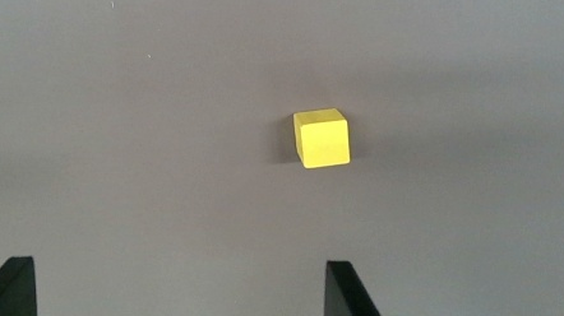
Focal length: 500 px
fingertips—the yellow block distance? (in centimeters) Format: JSON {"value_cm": 37.1}
